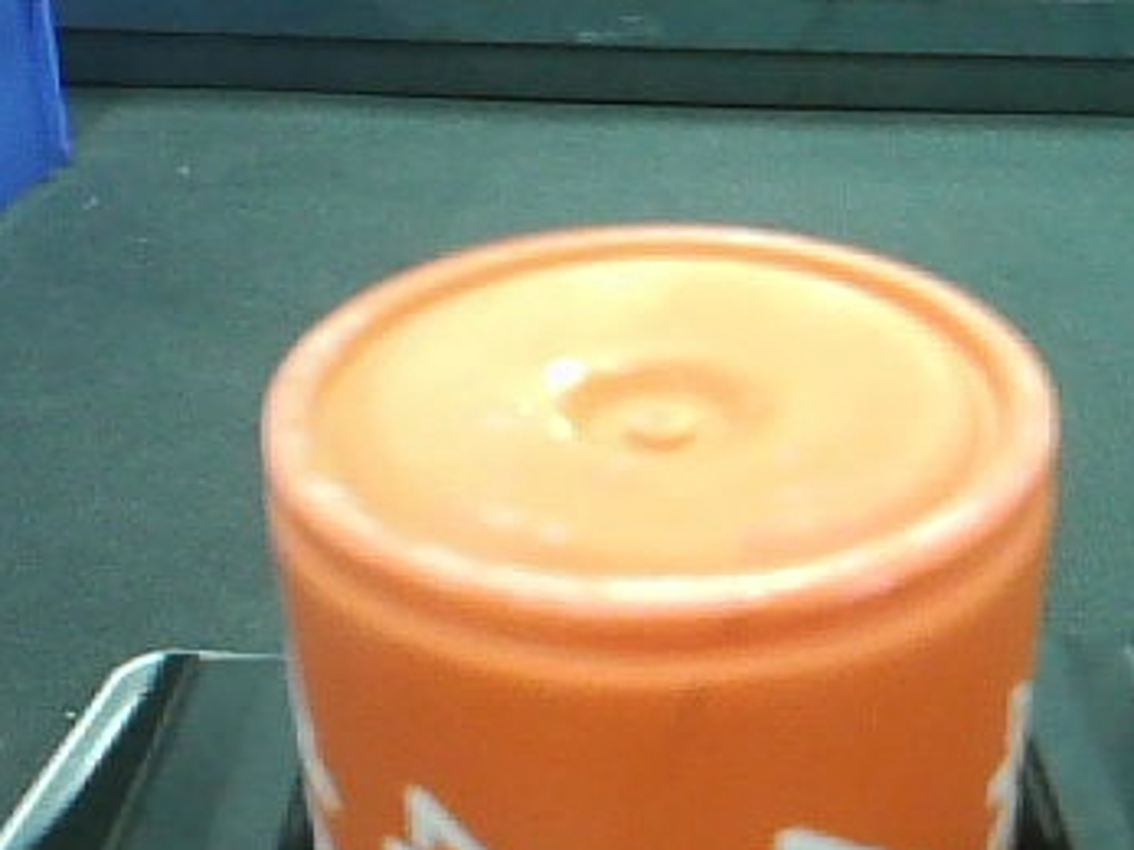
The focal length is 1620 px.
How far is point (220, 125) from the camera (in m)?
1.074
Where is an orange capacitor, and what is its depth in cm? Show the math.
Location: (661, 514)
Edge pixels: (295, 688), (1024, 688)
Apparent size = 1024 - 295 = 729 px
Actual size ≈ 3.7 cm
Depth = focal length × actual size / apparent size = 1620 × 3.7 / 729 = 8.2 cm
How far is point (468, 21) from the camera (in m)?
1.106
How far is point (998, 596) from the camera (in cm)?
7.9
